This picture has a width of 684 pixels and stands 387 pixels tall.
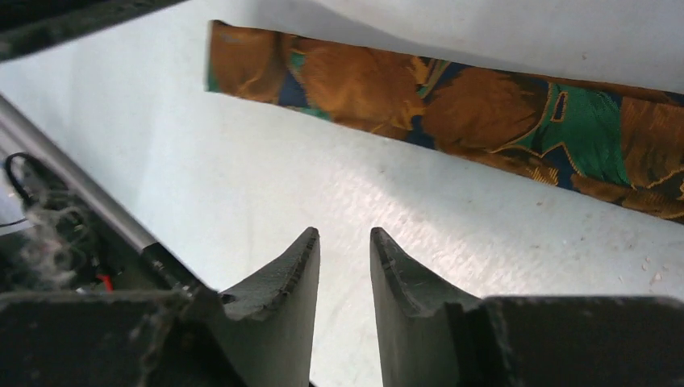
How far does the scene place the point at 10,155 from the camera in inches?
13.57

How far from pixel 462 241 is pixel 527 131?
0.061 metres

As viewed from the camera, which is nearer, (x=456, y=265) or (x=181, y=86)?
(x=456, y=265)

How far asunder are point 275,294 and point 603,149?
0.393 feet

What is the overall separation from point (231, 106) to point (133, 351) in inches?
7.71

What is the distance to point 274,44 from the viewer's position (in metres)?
0.151

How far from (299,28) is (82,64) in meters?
0.197

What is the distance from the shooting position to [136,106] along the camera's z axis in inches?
9.72

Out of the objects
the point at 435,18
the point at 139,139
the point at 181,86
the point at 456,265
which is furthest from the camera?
the point at 139,139

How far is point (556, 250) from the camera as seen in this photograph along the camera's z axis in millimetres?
149

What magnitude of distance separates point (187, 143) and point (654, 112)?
0.240 metres

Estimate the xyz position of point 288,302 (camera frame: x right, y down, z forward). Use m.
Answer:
(-0.012, 0.024, 0.076)

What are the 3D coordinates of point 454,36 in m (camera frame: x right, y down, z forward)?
(0.046, -0.067, 0.146)

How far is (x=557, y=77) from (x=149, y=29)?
0.235m

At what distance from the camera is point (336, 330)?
0.710ft

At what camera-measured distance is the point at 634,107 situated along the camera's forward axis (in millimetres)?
115

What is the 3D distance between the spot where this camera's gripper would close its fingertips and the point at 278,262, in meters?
0.050

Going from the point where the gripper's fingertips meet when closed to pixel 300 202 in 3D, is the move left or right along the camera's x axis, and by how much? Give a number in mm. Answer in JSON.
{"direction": "left", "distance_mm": 25}

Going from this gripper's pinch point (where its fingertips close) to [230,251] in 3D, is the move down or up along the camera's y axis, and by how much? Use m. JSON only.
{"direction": "down", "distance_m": 0.022}

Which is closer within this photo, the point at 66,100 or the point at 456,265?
the point at 456,265

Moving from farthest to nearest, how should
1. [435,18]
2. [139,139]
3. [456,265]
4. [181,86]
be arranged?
[139,139] → [181,86] → [456,265] → [435,18]

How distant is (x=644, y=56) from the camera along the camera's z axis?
12.1cm

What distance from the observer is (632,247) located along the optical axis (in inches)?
5.38

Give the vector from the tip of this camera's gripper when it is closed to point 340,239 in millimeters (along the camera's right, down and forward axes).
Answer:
(-2, 8, 48)

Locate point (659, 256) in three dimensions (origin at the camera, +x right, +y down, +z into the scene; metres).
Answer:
(0.122, 0.024, 0.134)

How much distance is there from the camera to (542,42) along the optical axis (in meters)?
0.133
